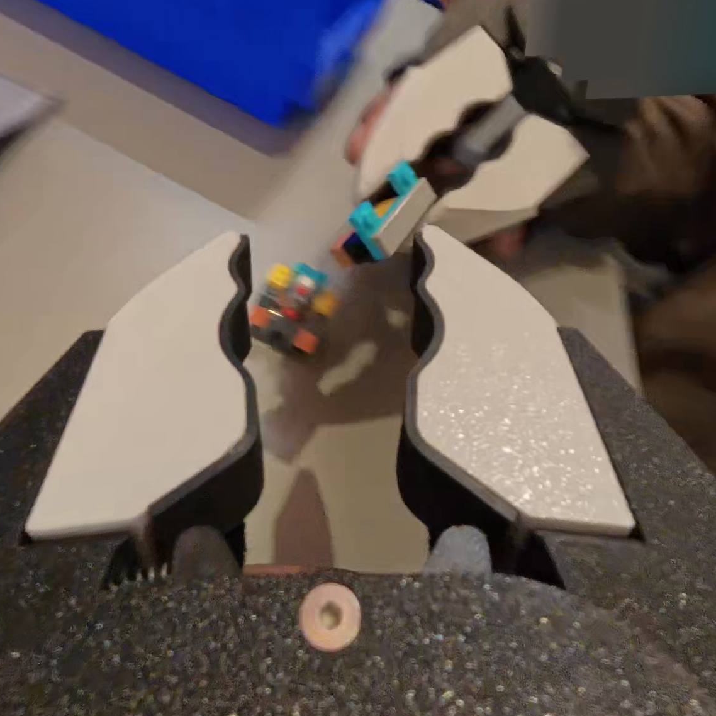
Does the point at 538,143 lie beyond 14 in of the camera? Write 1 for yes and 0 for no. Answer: 0
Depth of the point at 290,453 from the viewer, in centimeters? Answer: 20.9 cm.
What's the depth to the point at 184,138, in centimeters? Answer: 27.7 cm.
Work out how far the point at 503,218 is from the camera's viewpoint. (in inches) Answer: 6.8 in.
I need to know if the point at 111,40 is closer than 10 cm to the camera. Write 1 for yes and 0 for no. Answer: 0
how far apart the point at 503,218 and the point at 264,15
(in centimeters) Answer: 19.3 cm.
